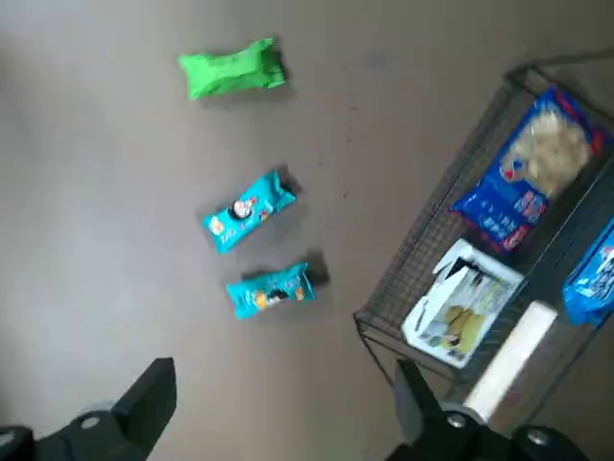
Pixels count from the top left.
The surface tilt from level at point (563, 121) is 4°.
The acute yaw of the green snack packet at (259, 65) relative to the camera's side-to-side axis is 9°.
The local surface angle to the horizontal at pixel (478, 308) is 12°.
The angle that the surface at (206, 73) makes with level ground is 25°.
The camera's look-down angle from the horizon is 79°.
